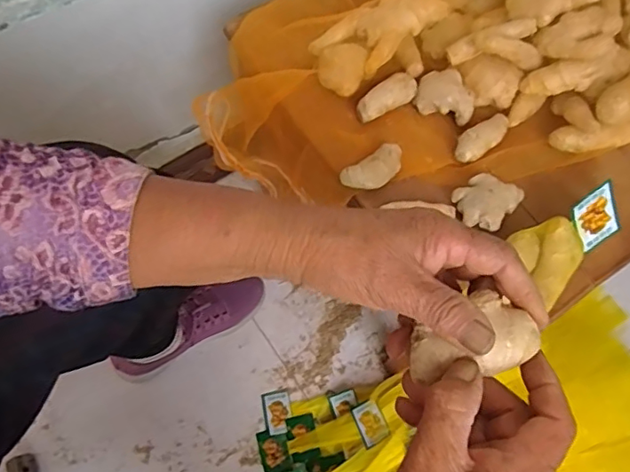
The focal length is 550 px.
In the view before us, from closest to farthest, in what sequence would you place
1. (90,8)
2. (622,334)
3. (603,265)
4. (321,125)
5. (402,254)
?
(402,254), (603,265), (321,125), (90,8), (622,334)

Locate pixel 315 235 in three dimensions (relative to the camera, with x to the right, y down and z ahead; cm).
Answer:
(0.0, 0.0, 28.1)

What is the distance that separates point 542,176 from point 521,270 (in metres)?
0.246

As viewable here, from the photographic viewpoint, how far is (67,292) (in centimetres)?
32.0

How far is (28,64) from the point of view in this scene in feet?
1.961

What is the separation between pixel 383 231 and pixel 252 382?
0.624m

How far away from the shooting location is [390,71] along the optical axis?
0.527 metres

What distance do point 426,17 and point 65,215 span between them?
37.5 cm

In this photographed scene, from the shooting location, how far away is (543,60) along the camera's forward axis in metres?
0.509

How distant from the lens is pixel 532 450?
25.5 centimetres

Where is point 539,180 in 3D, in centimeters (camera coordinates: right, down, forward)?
(20.5, -5.1, 49.8)

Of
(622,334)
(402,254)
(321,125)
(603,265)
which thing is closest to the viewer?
(402,254)

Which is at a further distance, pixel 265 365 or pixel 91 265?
pixel 265 365

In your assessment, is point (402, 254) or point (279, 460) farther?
point (279, 460)

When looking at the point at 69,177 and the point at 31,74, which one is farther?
the point at 31,74

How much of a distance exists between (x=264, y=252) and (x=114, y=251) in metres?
0.083

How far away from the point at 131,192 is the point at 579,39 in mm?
407

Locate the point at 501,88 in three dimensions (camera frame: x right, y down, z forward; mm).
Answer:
(174, -138, 510)

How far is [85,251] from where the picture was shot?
0.299m

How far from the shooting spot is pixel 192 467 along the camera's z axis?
796 mm

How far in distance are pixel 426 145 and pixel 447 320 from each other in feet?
0.892

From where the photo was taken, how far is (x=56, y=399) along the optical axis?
0.831 metres

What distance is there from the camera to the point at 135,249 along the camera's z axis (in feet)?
0.977
